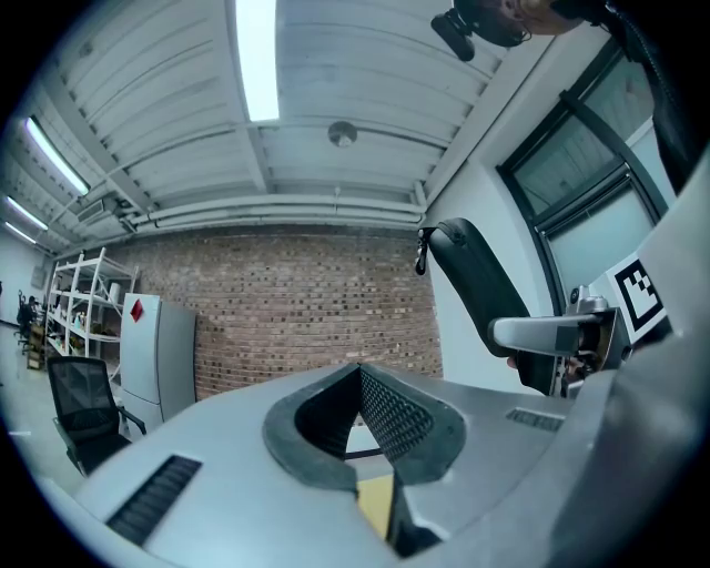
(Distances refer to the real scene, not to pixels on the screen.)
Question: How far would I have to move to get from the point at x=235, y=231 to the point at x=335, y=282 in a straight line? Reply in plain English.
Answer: About 1.34 meters, straight-line.

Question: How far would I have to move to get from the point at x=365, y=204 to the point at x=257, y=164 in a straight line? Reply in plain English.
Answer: About 1.07 meters, straight-line.

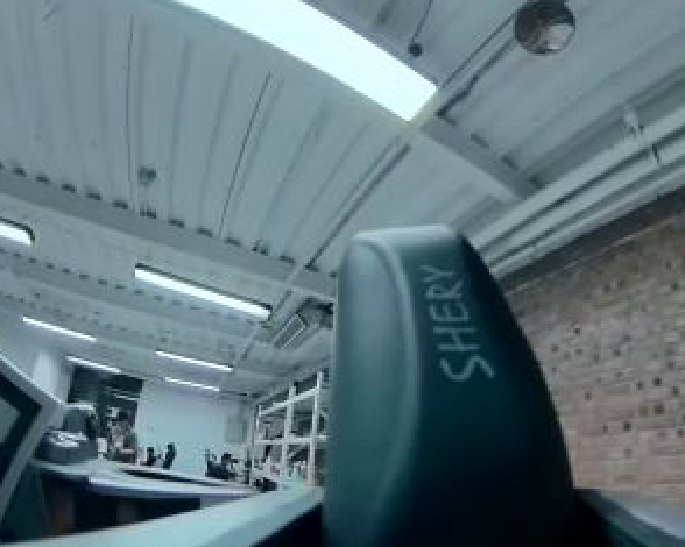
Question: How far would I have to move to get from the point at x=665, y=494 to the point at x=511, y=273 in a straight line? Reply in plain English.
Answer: About 1.57 meters, straight-line.

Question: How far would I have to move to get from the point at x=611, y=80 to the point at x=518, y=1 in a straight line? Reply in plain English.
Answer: About 0.58 meters, straight-line.

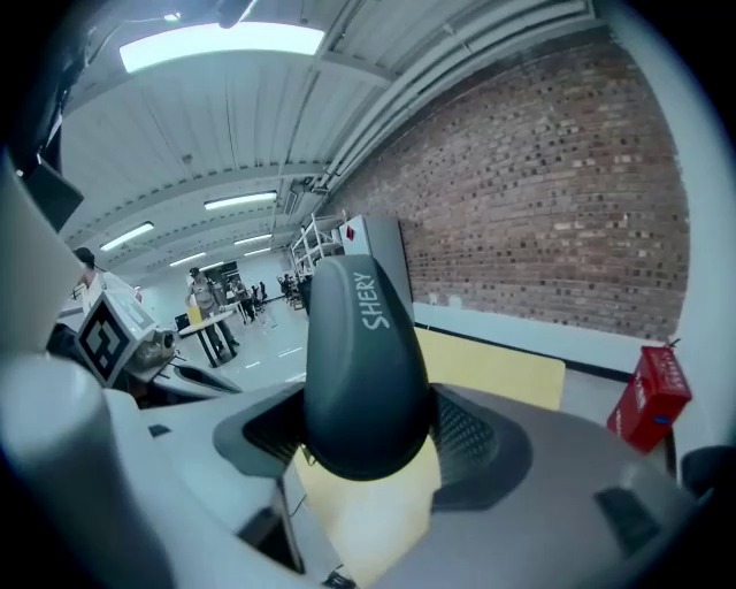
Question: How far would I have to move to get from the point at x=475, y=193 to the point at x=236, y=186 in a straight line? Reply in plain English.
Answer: About 3.42 meters, straight-line.

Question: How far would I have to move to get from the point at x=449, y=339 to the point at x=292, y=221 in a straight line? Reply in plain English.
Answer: About 4.95 meters, straight-line.

